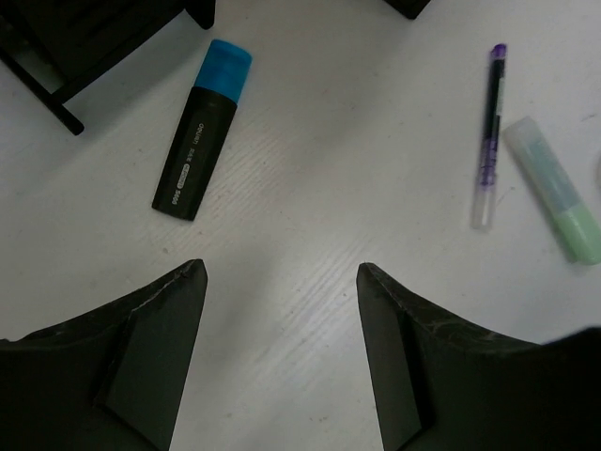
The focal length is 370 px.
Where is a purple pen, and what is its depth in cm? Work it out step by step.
Location: (485, 199)
Opposite edges: (481, 229), (503, 44)
Size in the image = √((503 - 481)² + (229 - 44)²) = 186 px
Actual size ≈ 14.1 cm
Depth = focal length × actual size / size in the image = 370 × 14.1 / 186 = 28.0 cm
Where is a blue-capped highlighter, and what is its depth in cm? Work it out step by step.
Location: (213, 98)
Opposite edges: (170, 214), (234, 45)
Size in the image = √((234 - 170)² + (214 - 45)²) = 181 px
Actual size ≈ 10.4 cm
Depth = focal length × actual size / size in the image = 370 × 10.4 / 181 = 21.3 cm
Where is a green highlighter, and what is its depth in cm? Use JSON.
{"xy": [577, 225], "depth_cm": 26.3}
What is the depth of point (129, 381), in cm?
8.4
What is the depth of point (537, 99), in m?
0.287
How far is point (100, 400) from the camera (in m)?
0.071
